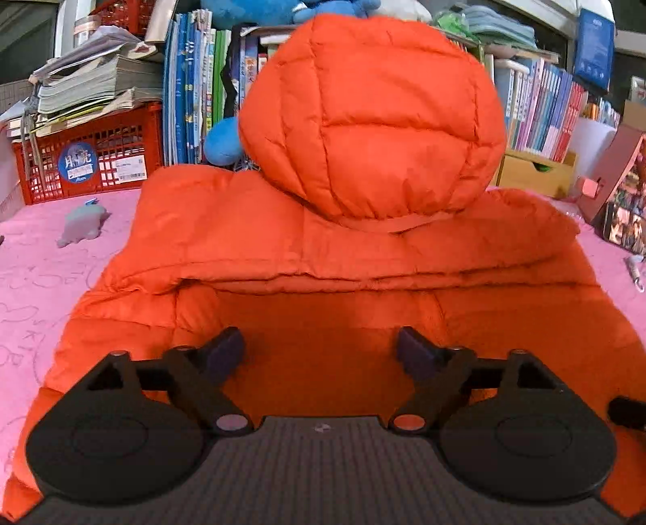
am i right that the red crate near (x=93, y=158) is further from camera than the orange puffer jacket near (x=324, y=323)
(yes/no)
yes

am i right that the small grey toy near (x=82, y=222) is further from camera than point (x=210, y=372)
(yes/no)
yes

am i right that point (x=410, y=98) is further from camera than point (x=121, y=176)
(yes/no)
no

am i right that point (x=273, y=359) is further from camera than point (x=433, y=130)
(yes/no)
no

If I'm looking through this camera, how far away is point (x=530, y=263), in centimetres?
19.6cm

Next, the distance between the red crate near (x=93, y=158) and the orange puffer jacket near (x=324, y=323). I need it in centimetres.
49.5cm

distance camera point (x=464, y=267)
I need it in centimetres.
17.9cm

